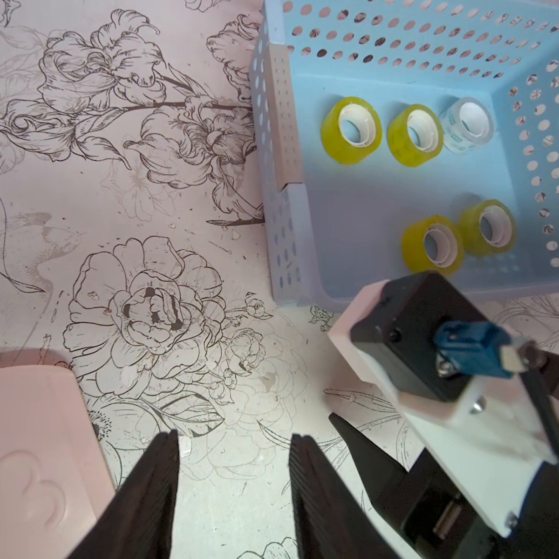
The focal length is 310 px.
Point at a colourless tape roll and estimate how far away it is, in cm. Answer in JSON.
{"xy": [466, 121], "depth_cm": 30.8}
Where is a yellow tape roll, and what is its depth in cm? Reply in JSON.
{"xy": [355, 111], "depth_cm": 26.5}
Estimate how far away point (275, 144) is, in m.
0.174
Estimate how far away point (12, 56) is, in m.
0.226
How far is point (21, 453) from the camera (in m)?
0.186
